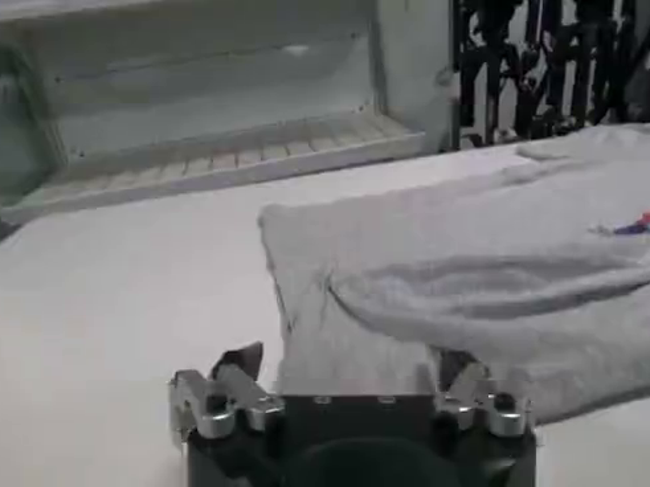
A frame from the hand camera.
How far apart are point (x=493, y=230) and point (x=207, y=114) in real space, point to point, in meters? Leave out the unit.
1.035
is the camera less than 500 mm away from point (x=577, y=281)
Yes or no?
yes
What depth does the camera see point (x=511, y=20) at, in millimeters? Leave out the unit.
1035
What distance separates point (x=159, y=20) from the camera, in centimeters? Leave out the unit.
112.3
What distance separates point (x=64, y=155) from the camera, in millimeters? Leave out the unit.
1190
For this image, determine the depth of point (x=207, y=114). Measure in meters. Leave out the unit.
1.232
